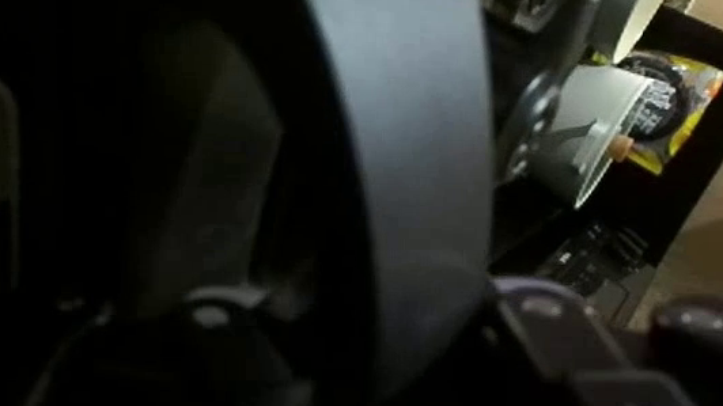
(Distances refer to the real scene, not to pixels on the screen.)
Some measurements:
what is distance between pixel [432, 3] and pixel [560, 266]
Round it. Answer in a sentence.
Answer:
The vector from pixel [432, 3] to pixel [560, 266] has a length of 1.5 meters.
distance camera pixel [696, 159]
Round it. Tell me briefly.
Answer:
Pixel [696, 159] sits 2.0 meters from the camera.
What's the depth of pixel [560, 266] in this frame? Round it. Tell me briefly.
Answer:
In camera coordinates, pixel [560, 266] has a depth of 1.5 meters.
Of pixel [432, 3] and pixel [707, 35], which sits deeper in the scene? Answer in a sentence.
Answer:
When pixel [432, 3] and pixel [707, 35] are compared by camera distance, the farther is pixel [707, 35].
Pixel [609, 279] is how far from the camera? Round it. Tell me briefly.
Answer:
The distance between the lens and pixel [609, 279] is 1.6 meters.
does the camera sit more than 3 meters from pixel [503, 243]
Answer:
No.
